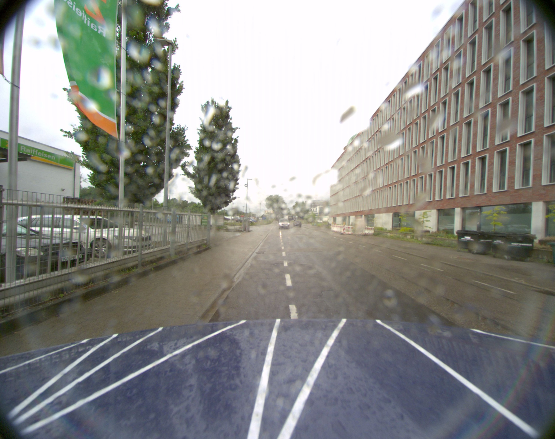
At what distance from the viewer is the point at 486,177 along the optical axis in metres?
15.3

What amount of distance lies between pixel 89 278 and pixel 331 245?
12444mm

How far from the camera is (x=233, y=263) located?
757cm

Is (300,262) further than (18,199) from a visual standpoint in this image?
No

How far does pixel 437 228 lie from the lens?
19430 mm

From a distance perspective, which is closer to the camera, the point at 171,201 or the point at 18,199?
the point at 18,199

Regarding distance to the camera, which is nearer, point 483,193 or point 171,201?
point 483,193

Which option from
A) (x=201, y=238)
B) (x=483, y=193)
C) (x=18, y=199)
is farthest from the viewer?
(x=18, y=199)

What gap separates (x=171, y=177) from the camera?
10.4 m

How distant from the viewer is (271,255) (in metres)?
9.32

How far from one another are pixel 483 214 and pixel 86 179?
25.3 m

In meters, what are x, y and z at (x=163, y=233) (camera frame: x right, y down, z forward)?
(-3.71, 0.39, 6.28)

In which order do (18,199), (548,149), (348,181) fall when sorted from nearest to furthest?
(548,149) → (18,199) → (348,181)

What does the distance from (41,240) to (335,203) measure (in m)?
64.9

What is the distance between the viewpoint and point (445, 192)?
1855cm

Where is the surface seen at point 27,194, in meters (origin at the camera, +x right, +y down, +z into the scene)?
(-23.92, -2.57, 18.59)

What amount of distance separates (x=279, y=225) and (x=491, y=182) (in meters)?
24.6

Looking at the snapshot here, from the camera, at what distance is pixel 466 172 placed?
1660 centimetres

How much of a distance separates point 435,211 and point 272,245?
17875 mm

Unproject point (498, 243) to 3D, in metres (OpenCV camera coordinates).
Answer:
(11.07, 1.11, 9.83)

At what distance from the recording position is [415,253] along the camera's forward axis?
1195 centimetres

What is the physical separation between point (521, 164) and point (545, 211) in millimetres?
3368

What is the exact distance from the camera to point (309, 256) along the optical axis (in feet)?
30.7
